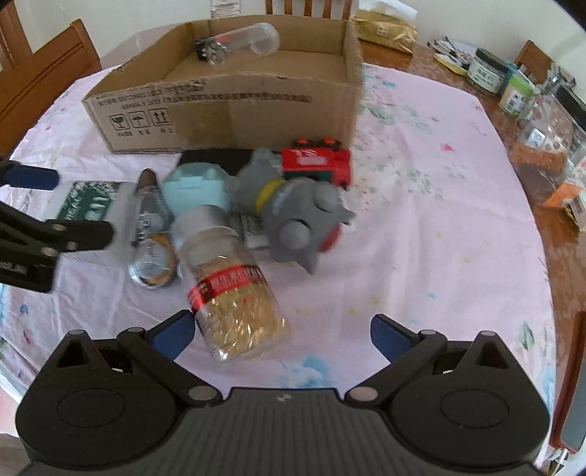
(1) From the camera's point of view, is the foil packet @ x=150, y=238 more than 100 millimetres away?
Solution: Yes
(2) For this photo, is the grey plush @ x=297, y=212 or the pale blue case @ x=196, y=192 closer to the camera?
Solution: The grey plush
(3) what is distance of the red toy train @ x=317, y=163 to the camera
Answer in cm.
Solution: 17.5 centimetres
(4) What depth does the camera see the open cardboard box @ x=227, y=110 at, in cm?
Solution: 18.9 centimetres
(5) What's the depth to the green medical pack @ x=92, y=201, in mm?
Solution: 157 millimetres
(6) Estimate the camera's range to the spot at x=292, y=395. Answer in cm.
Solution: 5.6 centimetres
